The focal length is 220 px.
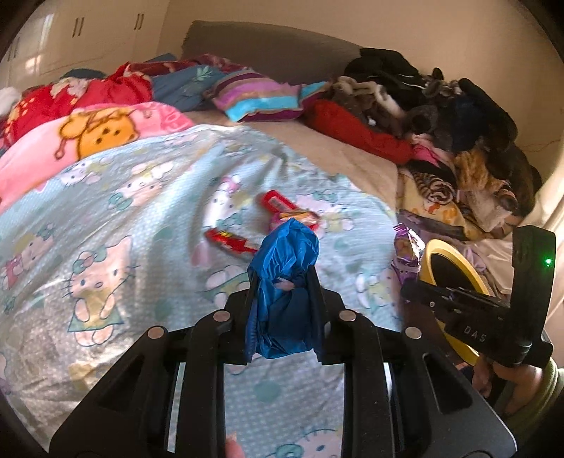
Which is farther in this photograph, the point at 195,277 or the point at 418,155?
the point at 418,155

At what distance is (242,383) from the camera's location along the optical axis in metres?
0.146

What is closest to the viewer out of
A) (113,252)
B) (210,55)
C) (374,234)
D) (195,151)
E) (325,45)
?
(113,252)

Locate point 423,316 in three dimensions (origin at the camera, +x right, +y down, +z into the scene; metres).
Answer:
(0.209, 0.136, 0.248)

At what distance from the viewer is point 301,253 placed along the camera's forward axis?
11.7 cm

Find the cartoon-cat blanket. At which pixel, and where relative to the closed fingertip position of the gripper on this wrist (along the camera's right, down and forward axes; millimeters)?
[123, 218], offset (-214, -42, 106)

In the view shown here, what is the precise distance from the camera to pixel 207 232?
0.851ft

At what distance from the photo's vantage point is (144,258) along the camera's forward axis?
20.9 centimetres

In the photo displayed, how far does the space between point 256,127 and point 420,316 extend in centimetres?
69.9

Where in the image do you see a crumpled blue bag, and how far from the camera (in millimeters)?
(287,267), 111 millimeters

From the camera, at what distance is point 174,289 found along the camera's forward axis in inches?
7.79

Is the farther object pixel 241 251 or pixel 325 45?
pixel 325 45

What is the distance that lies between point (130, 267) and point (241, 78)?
0.759 meters

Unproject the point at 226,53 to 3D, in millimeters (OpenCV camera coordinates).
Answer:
(-465, -1428, 1351)

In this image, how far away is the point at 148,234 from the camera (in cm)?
23.4

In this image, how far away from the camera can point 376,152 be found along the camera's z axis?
0.834 m

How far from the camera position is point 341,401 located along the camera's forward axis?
14.8 centimetres

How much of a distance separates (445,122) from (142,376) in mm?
1160

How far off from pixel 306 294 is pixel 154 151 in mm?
427
